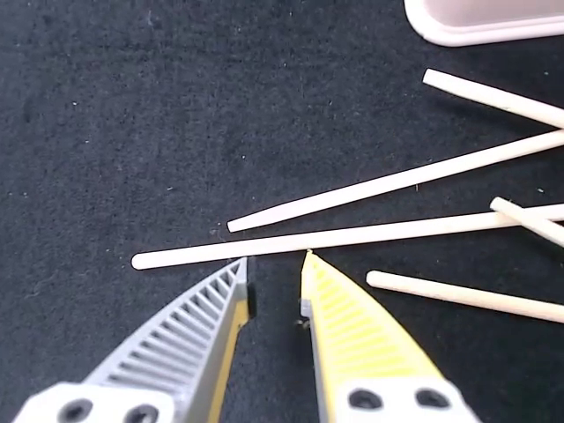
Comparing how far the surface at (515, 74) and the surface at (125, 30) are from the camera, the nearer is the surface at (515, 74).
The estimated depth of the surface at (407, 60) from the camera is 6.3 in.
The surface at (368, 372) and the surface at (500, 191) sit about 3.9 in from each other.
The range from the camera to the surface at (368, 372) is 3.0 in.
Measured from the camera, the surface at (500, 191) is 5.7 in away.
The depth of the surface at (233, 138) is 6.3 in.
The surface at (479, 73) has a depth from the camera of 6.1 in.
